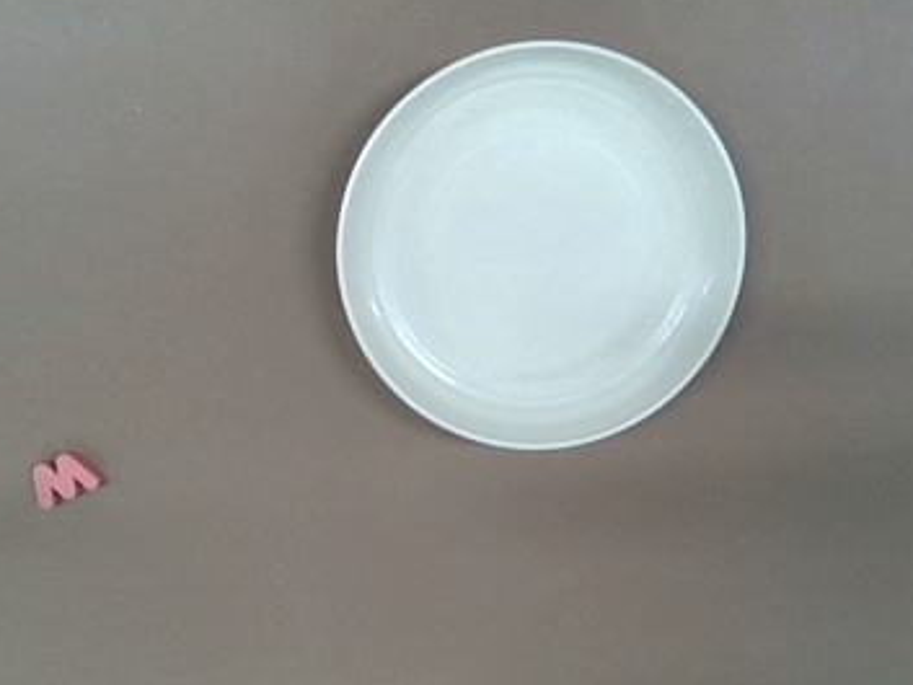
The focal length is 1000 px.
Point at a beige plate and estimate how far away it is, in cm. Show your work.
Location: (544, 246)
Edge pixels: (337, 245), (746, 245)
Size in pixels = 746 − 337 = 409 px
Actual size ≈ 19.8 cm
Depth = focal length × actual size / size in pixels = 1000 × 19.8 / 409 = 48.4 cm
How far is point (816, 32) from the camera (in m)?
0.479
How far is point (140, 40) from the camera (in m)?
0.479
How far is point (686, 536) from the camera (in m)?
0.553
